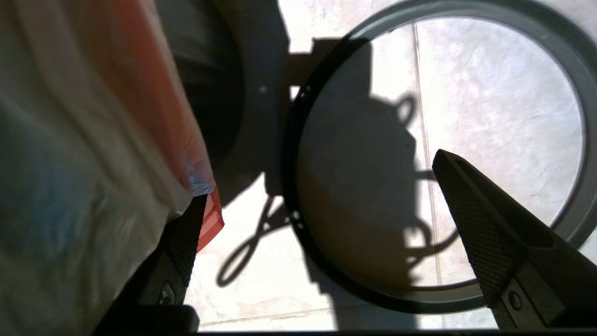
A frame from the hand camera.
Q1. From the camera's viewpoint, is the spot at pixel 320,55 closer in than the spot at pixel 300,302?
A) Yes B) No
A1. A)

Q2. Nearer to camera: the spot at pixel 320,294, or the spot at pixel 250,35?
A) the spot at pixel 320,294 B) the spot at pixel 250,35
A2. B)

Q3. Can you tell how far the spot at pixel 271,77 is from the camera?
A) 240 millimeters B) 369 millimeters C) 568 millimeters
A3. A)

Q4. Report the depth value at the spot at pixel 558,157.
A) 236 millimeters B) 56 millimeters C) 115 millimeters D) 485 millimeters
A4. A)

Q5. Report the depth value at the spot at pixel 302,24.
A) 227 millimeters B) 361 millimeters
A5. A)

